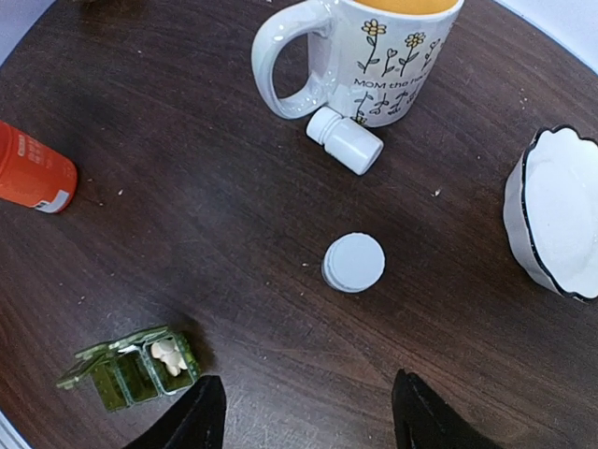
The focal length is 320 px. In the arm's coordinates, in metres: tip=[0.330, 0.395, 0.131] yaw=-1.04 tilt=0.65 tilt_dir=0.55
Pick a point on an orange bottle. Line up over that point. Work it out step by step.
Orange bottle: at (38, 178)
Going straight down, the gripper lands at: (311, 343)
Error right in the image ~ -0.205 m
Error up in the image ~ 0.110 m
Image right, in the arm's axes = (cos(yaw), sin(yaw)) = (cos(-1.04), sin(-1.04)) = (0.506, -0.862)
Image up, in the arm's axes = (-sin(yaw), cos(yaw)) = (0.862, 0.506)
Move = error right * image right + error up * image up = -0.205 * (0.506, -0.862) + 0.110 * (0.862, 0.506) = (-0.009, 0.232) m
New position = tip + move = (0.330, 0.395) + (-0.009, 0.232) = (0.321, 0.627) m
Distance to move = sqrt((-0.009)**2 + 0.232**2) = 0.232 m
Lined up to begin with (within 0.02 m)? 0.232 >= 0.02, so no
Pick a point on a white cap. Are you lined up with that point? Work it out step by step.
White cap: at (353, 259)
Going straight down, the gripper lands at: (311, 343)
Error right in the image ~ 0.022 m
Error up in the image ~ 0.050 m
Image right, in the arm's axes = (cos(yaw), sin(yaw)) = (cos(-1.04), sin(-1.04)) = (0.506, -0.862)
Image up, in the arm's axes = (-sin(yaw), cos(yaw)) = (0.862, 0.506)
Move = error right * image right + error up * image up = 0.022 * (0.506, -0.862) + 0.050 * (0.862, 0.506) = (0.054, 0.006) m
New position = tip + move = (0.330, 0.395) + (0.054, 0.006) = (0.384, 0.401) m
Distance to move = sqrt(0.054**2 + 0.006**2) = 0.054 m
Lined up (within 0.02 m)? 0.054 >= 0.02, so no
